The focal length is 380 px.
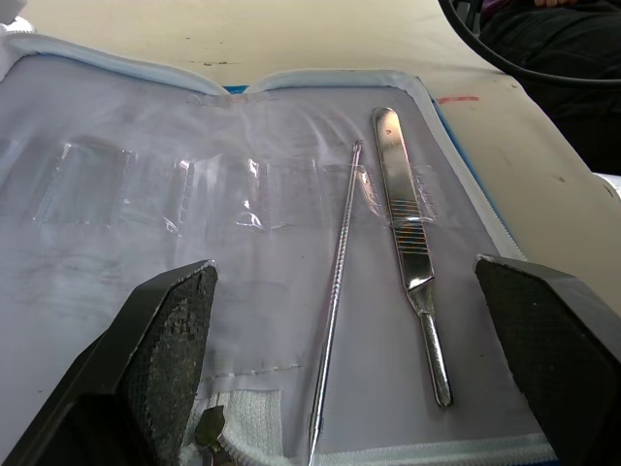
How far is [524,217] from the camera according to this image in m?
0.123

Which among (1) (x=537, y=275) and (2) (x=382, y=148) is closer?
(1) (x=537, y=275)

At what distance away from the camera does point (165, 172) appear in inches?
4.72

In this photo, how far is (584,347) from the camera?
0.061m

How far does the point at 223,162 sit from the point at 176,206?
23 millimetres

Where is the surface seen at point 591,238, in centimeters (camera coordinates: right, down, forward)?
(8.8, 0.2, 11.8)

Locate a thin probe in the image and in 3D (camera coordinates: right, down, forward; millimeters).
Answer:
[335,291], at (6, 15, 96)

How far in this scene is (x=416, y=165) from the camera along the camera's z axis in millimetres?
130

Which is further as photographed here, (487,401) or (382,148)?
(382,148)

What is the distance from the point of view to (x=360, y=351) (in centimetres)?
8.6

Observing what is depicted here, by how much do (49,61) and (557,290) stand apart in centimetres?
18.8

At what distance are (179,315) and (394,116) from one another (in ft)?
0.366

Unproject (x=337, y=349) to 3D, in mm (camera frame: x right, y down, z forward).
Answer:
(6, 26, 86)

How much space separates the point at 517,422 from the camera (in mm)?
77

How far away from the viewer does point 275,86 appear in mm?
161

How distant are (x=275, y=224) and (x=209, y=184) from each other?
2.6 centimetres

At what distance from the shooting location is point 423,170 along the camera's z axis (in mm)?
129

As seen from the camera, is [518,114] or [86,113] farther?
[518,114]
